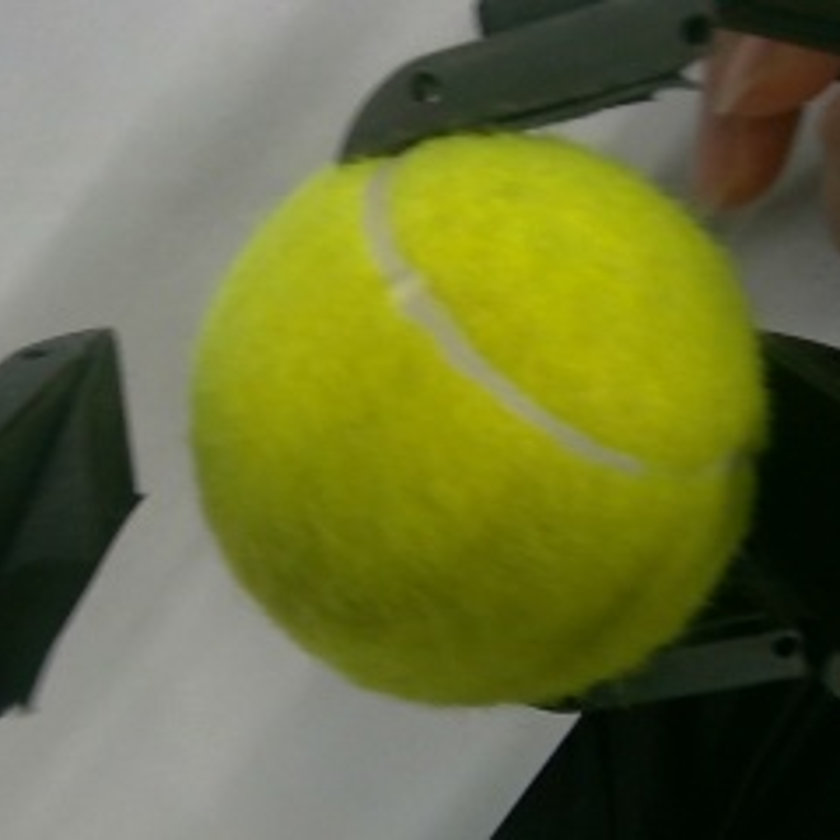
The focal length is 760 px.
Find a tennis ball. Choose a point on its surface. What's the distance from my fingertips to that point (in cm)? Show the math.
Where the fingertips would meet: at (425, 387), depth ≈ 10.8 cm
Tennis ball: at (477, 404), depth ≈ 7.7 cm
Forward = object depth - fingertip depth = 7.7 - 10.8 = -3.1 cm
Right of the fingertips ≈ 0.4 cm
Down from the fingertips ≈ 0.3 cm
Distance = √(forward² + right² + down²) = √((-3.1)² + 0.4² + 0.3²) = 3.1 cm
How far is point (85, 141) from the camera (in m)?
0.16
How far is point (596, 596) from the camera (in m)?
0.08
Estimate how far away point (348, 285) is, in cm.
8.3
